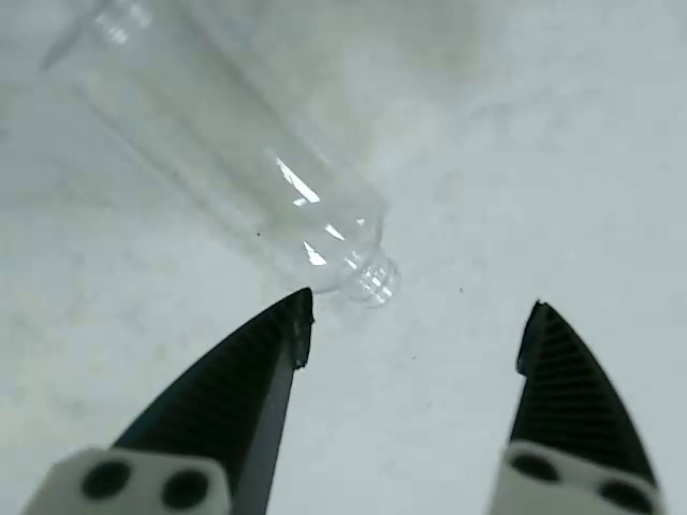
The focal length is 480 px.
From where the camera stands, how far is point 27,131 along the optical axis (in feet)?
0.47

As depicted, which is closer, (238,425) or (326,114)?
(238,425)

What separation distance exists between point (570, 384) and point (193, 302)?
0.13 metres

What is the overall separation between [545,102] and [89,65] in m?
0.14

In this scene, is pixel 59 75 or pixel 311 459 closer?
pixel 59 75

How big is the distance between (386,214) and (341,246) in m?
0.02

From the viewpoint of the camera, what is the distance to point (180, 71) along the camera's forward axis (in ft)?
0.47

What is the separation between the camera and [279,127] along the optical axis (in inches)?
6.08

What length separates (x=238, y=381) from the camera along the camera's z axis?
101mm

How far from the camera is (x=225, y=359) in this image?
0.349 ft

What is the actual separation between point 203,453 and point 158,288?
102 mm

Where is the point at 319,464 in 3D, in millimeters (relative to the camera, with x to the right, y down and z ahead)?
(-17, 97, 228)

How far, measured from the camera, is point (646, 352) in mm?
238

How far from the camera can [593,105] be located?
172mm

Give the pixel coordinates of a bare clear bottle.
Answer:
(246, 161)

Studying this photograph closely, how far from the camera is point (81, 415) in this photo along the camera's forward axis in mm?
190

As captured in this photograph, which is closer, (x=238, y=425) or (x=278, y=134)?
(x=238, y=425)

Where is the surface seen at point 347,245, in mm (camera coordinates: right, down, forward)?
(-3, -5, 178)
